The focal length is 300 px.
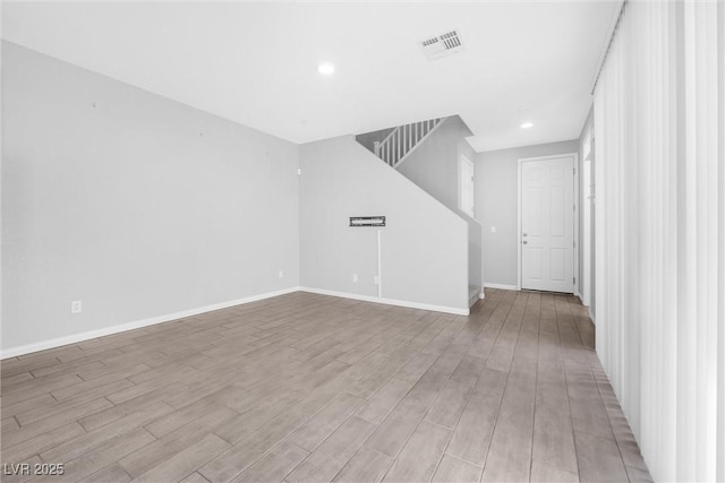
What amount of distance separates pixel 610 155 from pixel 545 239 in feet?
12.5

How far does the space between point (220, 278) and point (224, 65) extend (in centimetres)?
293

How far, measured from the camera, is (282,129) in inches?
200

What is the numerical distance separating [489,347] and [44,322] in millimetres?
4488

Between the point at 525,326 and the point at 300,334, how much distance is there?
278 cm

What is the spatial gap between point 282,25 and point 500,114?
10.8 ft

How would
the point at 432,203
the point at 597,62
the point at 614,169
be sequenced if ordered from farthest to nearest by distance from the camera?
1. the point at 432,203
2. the point at 597,62
3. the point at 614,169

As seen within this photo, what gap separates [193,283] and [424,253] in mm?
3426

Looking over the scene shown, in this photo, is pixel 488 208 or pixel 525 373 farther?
pixel 488 208

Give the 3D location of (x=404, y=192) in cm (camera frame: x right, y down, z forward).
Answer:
(69, -79, 479)

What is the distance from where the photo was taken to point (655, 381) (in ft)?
4.73

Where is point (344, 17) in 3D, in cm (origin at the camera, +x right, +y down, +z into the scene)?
(-14, -180, 238)

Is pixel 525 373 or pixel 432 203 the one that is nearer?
pixel 525 373

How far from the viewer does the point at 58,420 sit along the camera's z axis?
1876mm

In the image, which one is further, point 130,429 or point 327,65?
point 327,65

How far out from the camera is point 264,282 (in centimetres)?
528

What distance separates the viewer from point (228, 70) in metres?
3.20

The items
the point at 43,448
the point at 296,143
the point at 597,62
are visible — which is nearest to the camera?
the point at 43,448

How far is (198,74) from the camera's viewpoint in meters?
3.28

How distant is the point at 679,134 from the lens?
1212 mm

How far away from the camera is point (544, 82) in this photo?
340cm

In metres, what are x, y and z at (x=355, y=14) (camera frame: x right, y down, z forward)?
(-0.06, -1.80, 2.34)

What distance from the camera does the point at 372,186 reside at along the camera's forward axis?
200 inches
